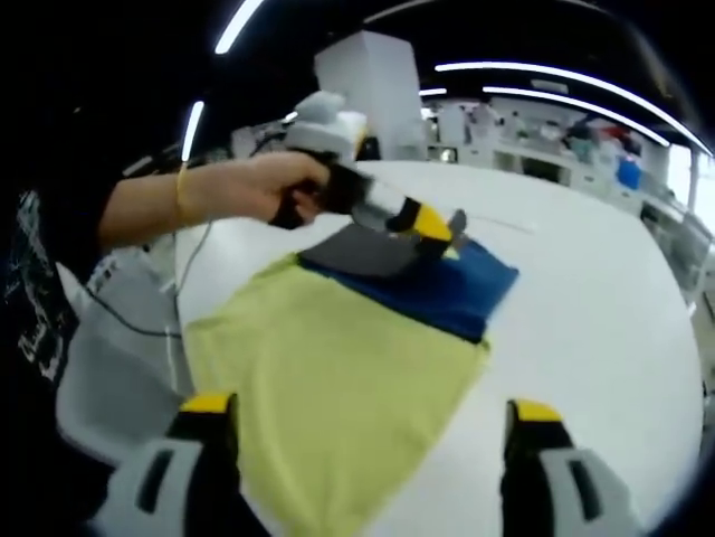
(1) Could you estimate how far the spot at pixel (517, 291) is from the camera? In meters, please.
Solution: 0.260 meters
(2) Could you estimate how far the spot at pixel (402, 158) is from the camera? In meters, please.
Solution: 2.700 meters
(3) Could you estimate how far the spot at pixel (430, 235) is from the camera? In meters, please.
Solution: 0.210 meters
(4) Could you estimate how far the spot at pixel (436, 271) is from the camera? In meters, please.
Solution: 0.311 meters
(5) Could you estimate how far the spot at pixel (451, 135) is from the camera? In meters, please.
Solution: 1.993 meters
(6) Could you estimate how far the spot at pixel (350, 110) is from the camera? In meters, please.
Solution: 2.393 meters
